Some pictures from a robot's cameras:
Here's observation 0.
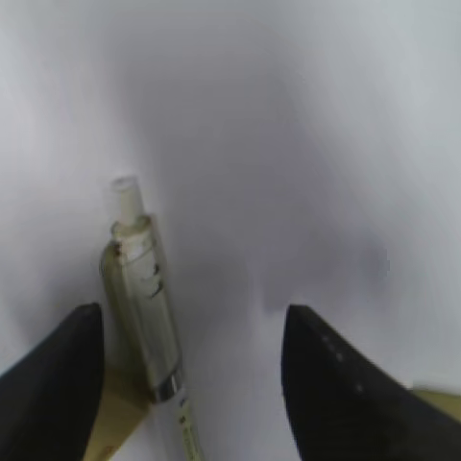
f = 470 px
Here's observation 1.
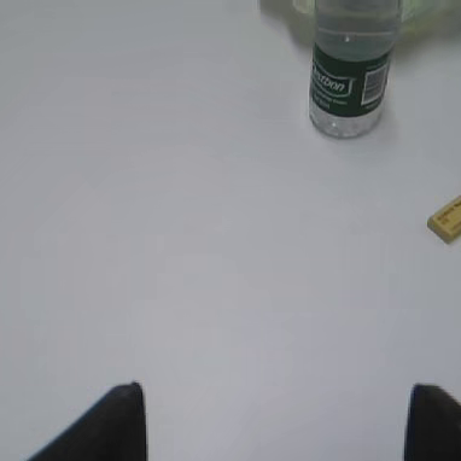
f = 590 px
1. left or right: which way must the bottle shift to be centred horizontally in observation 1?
left
